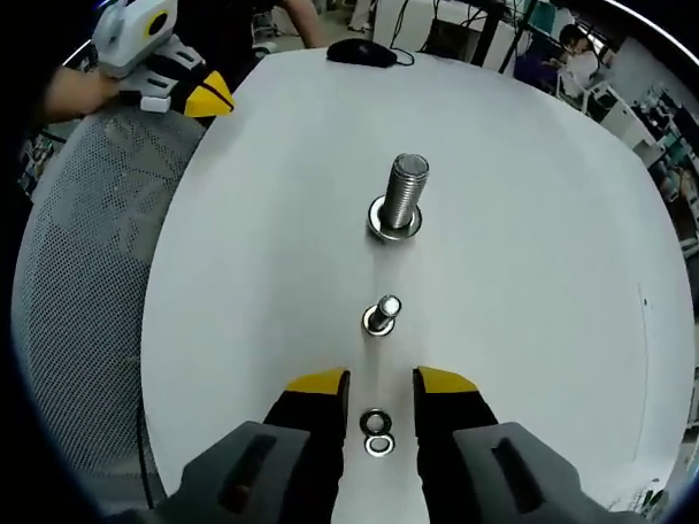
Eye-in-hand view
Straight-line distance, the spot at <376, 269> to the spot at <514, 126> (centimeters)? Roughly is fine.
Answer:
29
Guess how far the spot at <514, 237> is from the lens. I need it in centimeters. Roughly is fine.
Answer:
17
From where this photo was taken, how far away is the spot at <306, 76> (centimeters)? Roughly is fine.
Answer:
28
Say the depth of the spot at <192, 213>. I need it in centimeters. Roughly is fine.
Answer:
19
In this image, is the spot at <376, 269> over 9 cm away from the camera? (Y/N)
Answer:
Y
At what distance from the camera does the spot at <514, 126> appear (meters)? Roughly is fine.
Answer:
0.24
